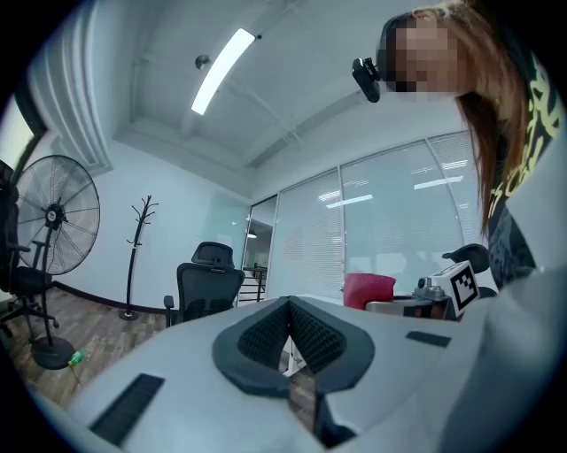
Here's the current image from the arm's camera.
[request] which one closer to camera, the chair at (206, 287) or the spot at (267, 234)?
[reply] The chair at (206, 287)
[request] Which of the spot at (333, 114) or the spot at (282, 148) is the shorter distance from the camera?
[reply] The spot at (333, 114)
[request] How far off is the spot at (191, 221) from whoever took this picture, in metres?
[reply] 2.05m
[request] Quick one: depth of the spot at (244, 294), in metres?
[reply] 2.94m
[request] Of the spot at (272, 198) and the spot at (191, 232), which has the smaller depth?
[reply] The spot at (191, 232)
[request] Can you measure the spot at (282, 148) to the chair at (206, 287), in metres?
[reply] 2.93m
